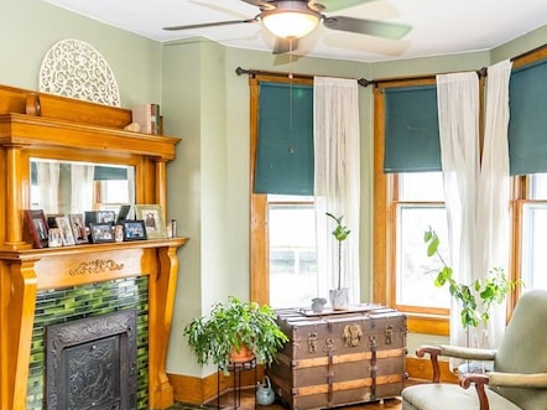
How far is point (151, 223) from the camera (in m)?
4.10
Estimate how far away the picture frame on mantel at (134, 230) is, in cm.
389.3
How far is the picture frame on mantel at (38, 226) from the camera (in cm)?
324.4
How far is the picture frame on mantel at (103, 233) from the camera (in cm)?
365.0
